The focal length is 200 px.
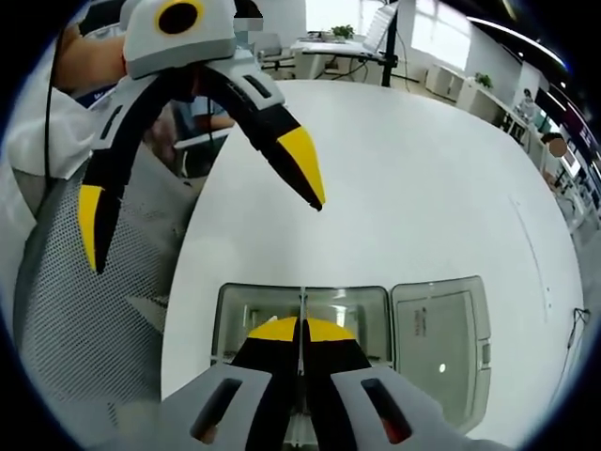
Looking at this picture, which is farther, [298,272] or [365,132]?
[365,132]

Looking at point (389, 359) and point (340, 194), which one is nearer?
point (389, 359)

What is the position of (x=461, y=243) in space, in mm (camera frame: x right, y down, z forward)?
(199, 17, 187)

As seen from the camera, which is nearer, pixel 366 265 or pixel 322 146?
pixel 366 265

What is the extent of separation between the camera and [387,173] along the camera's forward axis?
0.817ft

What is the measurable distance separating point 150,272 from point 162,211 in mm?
71

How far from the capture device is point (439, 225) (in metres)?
0.202

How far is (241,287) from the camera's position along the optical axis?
126 millimetres

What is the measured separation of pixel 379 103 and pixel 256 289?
1.631ft

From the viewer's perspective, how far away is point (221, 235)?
203 mm

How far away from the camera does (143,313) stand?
148mm

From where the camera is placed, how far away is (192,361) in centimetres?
13.2

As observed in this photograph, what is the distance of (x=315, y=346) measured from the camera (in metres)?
0.077

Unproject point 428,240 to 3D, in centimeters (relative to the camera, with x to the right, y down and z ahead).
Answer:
(14.5, 1.1, 19.3)

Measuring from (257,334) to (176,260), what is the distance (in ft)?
0.583

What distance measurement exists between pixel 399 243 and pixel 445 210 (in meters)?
0.100

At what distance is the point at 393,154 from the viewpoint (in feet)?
0.899

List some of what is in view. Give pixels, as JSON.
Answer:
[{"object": "thin clear divider", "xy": [302, 299]}]
